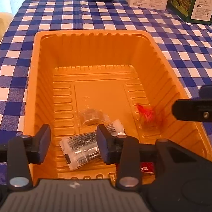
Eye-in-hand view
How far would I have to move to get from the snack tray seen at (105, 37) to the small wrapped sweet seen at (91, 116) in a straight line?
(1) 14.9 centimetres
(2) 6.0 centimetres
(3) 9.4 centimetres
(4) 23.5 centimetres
(1) 14.9 centimetres
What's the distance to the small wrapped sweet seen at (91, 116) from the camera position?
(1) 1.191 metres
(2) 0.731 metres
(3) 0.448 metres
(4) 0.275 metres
(4) 0.275 metres
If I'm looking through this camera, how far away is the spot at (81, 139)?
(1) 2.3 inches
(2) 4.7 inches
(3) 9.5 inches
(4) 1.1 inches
(3) 9.5 inches
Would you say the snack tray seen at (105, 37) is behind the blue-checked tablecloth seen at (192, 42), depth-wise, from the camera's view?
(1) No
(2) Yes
(1) No
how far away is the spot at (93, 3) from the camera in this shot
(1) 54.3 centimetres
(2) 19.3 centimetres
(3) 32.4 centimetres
(1) 54.3 centimetres
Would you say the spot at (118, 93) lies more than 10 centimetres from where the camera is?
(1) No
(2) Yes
(2) Yes
